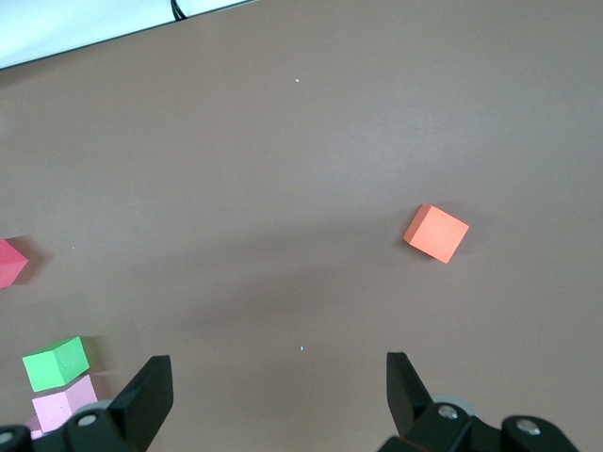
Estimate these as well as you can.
The range from the camera to pixel (51, 315) is 65.0 centimeters.
Pixel (18, 23) appears at a camera distance of 57.7 centimeters.
Of pixel (479, 242) and pixel (151, 366), the shallower in depth is pixel (151, 366).
In camera coordinates, pixel (389, 381) has a depth of 14.6 centimeters.
The distance between the camera and pixel (248, 379) comes out to 62.2 centimeters.
The depth at pixel (65, 159) is 61.6 centimeters.
Pixel (479, 242) lies at a distance from pixel (65, 159) of about 69.3 centimeters.
The real-world distance between pixel (248, 379) and pixel (151, 366) is approximately 52.9 centimeters.
